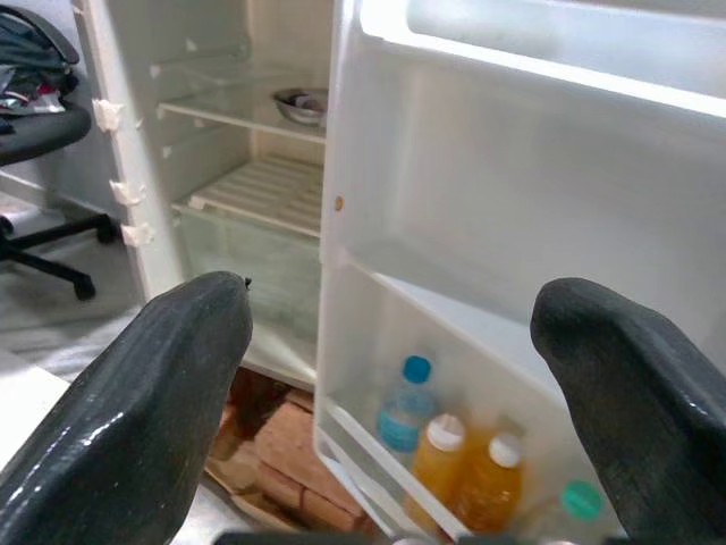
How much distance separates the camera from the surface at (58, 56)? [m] I'd say 1.166 metres.
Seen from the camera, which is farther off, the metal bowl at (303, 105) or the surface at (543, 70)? Looks like the metal bowl at (303, 105).
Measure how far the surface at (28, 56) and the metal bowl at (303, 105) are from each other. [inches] roughly 33.8 inches
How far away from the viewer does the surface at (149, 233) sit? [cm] Looks like 82.9 centimetres.
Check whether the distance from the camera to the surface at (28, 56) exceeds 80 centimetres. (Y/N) Y
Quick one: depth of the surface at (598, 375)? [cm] Roughly 8.0 centimetres from the viewpoint.
